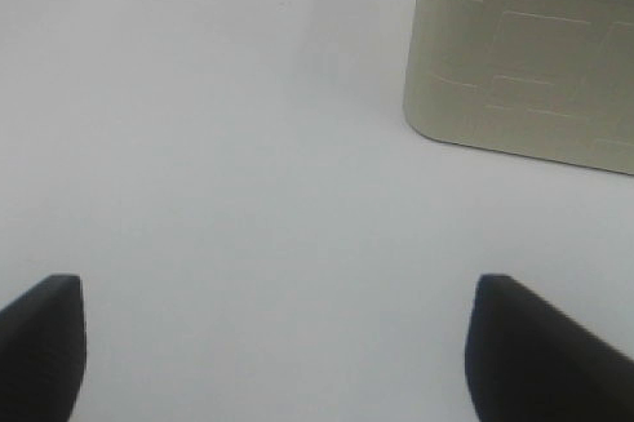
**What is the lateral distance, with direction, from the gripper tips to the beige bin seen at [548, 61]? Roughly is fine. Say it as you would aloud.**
right one hundred sixty-nine millimetres

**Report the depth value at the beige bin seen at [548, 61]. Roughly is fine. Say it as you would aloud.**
three hundred ninety-one millimetres

